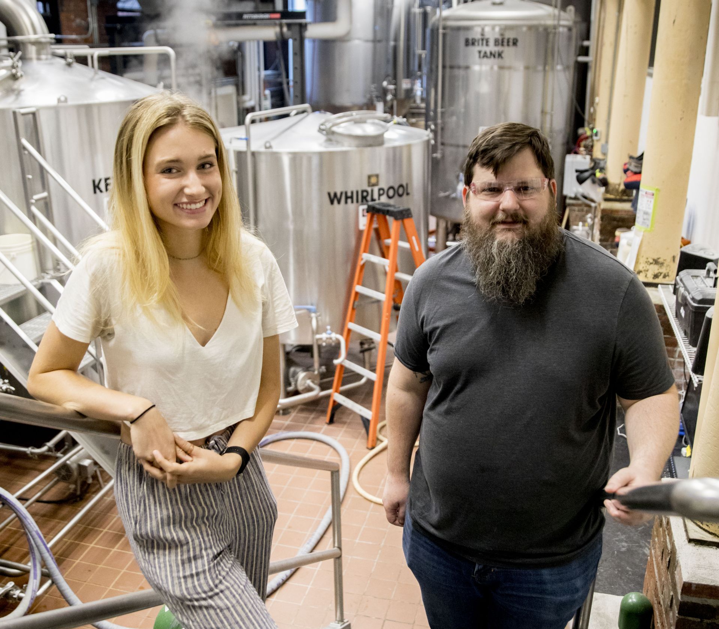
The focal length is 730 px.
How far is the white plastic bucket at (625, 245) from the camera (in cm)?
440.6
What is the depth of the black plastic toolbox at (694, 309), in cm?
282.2
